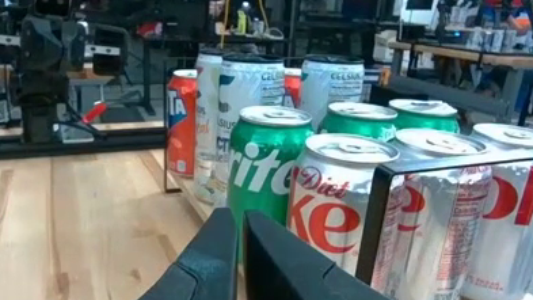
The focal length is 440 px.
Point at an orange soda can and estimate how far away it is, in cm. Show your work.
Pixel: (183, 83)
Endpoints: (180, 174), (182, 69)
Apparent size = √((182 - 180)² + (174 - 69)²) = 105 px
Physical size ≈ 12.1 cm
Depth = focal length · physical size / apparent size = 440 · 12.1 / 105 = 50.7 cm
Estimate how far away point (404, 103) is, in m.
0.377
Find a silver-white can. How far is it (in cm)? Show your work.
Pixel: (334, 73)
Endpoints: (301, 90), (360, 94)
Apparent size = √((360 - 301)² + (94 - 90)²) = 59 px
Physical size ≈ 5.2 cm
Depth = focal length · physical size / apparent size = 440 · 5.2 / 59 = 38.8 cm
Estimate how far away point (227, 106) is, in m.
0.379
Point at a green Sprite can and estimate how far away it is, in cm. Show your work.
Pixel: (430, 114)
Endpoints: (397, 114), (455, 117)
Apparent size = √((455 - 397)² + (117 - 114)²) = 58 px
Physical size ≈ 4.6 cm
Depth = focal length · physical size / apparent size = 440 · 4.6 / 58 = 34.9 cm
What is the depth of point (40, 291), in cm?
37.5
